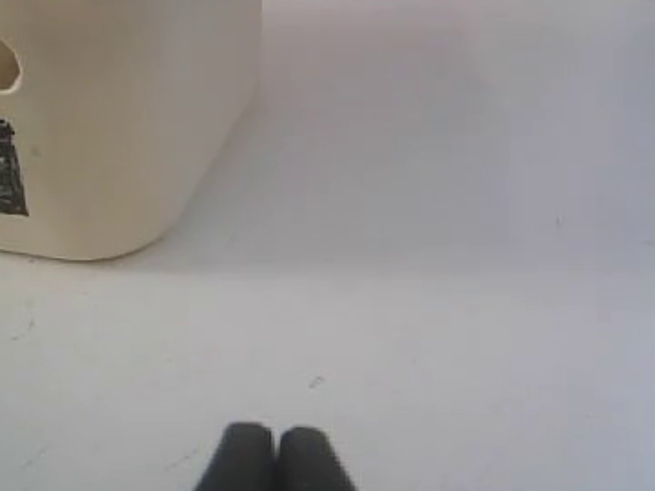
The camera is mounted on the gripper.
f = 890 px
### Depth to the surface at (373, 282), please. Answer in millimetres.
around 391 millimetres

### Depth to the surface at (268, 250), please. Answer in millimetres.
around 413 millimetres

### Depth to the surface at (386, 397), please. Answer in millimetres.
around 333 millimetres

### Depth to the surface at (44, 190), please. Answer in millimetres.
around 370 millimetres

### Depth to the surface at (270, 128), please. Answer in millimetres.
around 515 millimetres

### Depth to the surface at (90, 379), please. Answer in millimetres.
around 341 millimetres

